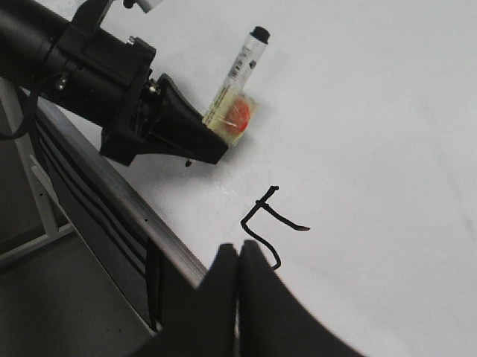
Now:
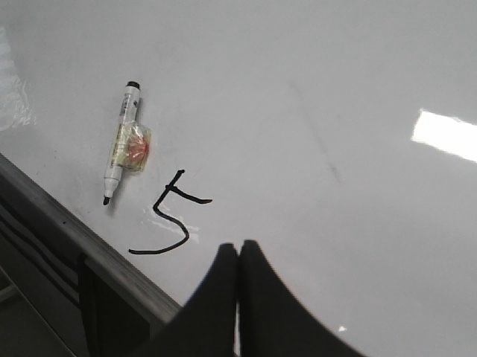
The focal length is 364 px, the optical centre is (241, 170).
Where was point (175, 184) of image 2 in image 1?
[267, 201]
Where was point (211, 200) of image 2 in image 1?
[308, 228]
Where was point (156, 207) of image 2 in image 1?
[245, 222]
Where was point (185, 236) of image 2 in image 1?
[277, 262]
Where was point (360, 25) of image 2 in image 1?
out of view
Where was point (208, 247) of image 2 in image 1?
[300, 281]
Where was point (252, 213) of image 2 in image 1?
[357, 254]
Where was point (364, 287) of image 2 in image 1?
out of view
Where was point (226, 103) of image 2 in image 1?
[334, 114]
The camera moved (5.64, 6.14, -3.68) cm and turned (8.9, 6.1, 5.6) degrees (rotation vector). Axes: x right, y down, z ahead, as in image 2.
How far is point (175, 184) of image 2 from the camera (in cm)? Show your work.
Same point in image 1: (267, 201)
Lens distortion: small
Without the rotation = (267, 201) rotated by (-8.9, -6.1, -5.6) degrees = (234, 258)
Shift in y = 258 - 184 = 74 px
Pixels from centre = 258 - 170 = 88 px
Depth = (focal length * move down - pixels from centre * move ahead) / shift = (364 * 6.14 - 88 * (-3.68)) / 74 = (2234.96 - (-323.84)) / 74 = 2558.8 / 74 = 34.6 cm
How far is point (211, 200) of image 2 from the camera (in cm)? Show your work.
Same point in image 1: (308, 228)
Lens distortion: small
Without the rotation = (308, 228) rotated by (-8.9, -6.1, -5.6) degrees = (278, 281)
Shift in y = 281 - 200 = 81 px
Pixels from centre = 281 - 170 = 111 px
Depth = (focal length * move down - pixels from centre * move ahead) / shift = (364 * 6.14 - 111 * (-3.68)) / 81 = (2234.96 - (-408.48)) / 81 = 2643.44 / 81 = 32.6 cm
